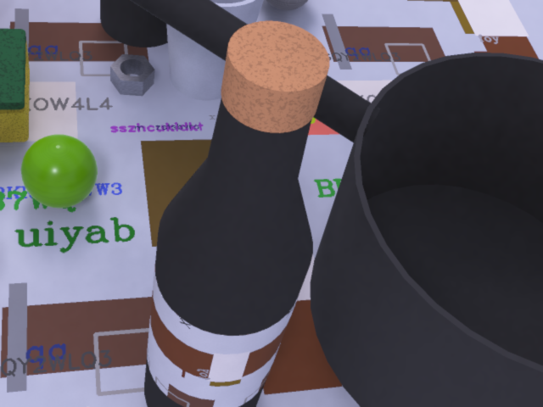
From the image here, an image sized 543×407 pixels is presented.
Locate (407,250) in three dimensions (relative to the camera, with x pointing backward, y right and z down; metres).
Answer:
(-0.475, 0.084, 0.029)

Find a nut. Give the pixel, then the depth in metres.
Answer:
(134,68), 0.529 metres

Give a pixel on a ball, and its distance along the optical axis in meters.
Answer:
[58, 170], 0.424 meters

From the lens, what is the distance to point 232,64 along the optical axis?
8.51 inches

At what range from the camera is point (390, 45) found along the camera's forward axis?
601 mm

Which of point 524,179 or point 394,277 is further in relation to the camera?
point 524,179

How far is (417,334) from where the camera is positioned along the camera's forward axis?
33.6 centimetres

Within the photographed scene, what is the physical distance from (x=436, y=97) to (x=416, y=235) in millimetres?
91

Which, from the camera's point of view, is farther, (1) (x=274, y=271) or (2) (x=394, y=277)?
(2) (x=394, y=277)

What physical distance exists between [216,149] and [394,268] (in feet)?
0.39

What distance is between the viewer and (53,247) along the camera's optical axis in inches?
17.27

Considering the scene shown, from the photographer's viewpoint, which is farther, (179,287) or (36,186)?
(36,186)

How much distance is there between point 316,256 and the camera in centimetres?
44.8

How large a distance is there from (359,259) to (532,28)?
1.253 feet

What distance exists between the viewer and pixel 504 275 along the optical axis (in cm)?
47.6

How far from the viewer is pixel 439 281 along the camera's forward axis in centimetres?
46.5

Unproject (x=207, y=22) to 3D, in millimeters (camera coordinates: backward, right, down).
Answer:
(-382, -32, -90)

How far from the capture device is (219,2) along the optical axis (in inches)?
20.57

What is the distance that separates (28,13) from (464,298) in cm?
36.2
